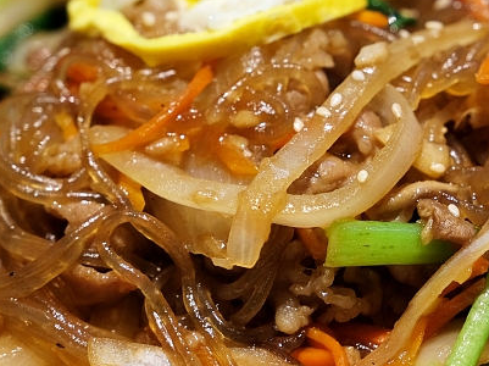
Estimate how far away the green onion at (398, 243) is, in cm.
38.6
